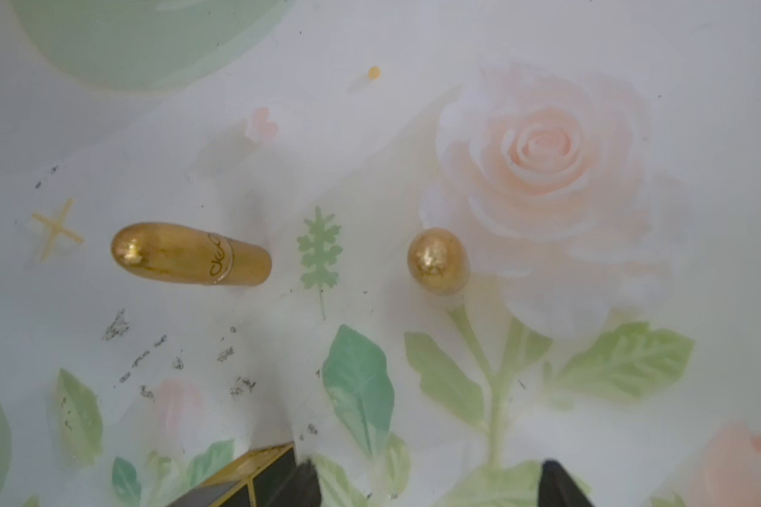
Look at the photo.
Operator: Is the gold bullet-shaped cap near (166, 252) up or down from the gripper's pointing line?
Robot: up
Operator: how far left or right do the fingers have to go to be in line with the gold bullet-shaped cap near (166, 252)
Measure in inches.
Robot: left 3.4 in
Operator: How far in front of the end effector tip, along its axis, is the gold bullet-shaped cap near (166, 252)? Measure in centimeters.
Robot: 5.4 cm
